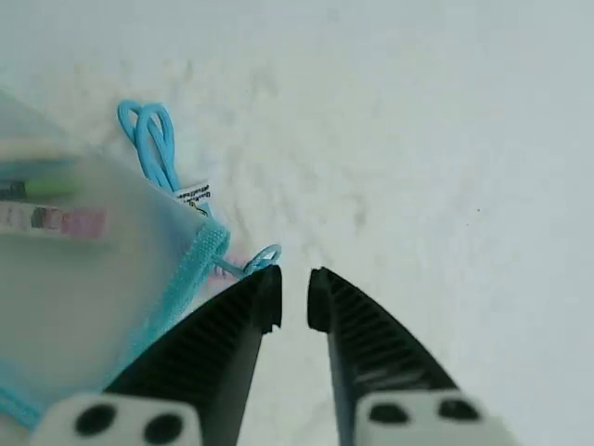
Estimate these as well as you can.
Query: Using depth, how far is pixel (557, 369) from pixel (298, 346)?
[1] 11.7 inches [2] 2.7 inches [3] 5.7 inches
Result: 3
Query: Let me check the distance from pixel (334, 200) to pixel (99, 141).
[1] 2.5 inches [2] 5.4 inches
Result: 2
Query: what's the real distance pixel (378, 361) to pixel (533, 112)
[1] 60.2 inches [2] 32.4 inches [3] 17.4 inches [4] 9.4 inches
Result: 4
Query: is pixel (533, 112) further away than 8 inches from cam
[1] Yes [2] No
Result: 1
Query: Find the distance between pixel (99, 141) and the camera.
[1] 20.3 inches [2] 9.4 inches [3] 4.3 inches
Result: 2
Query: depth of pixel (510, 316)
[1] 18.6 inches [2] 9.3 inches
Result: 2
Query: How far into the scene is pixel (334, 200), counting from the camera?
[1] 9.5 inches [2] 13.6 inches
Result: 1
